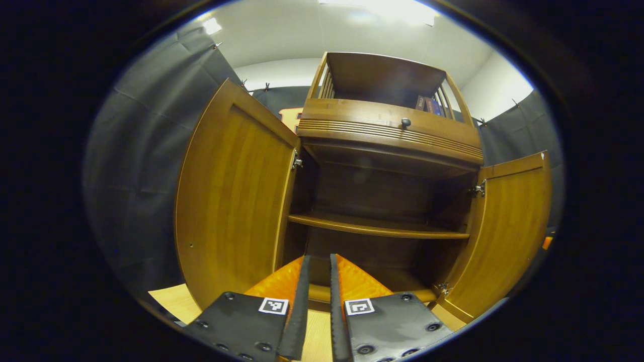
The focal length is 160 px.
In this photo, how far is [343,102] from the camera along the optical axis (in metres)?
0.412

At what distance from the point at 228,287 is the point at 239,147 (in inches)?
11.62

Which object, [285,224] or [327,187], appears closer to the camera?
[285,224]

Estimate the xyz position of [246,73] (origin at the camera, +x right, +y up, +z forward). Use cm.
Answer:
(-82.2, 139.6, 123.9)

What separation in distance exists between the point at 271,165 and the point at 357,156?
285mm

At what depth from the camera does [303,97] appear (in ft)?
3.285

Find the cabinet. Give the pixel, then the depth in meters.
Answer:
[382,186], 0.704 meters

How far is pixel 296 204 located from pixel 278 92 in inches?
42.87

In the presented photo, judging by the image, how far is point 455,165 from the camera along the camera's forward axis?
13.22 inches

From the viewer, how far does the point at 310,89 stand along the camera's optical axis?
0.480 meters

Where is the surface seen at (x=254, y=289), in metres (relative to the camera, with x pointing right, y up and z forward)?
(-0.042, -0.076, 0.074)

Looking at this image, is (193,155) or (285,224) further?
(285,224)

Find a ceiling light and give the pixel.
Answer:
(375, 9)

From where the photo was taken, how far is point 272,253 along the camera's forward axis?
37.0 cm

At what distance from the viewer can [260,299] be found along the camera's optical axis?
62 mm

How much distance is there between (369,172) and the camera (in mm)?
719

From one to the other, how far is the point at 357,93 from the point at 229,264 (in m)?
1.106

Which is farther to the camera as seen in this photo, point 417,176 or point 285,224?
point 417,176

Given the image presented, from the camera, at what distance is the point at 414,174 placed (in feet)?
2.142
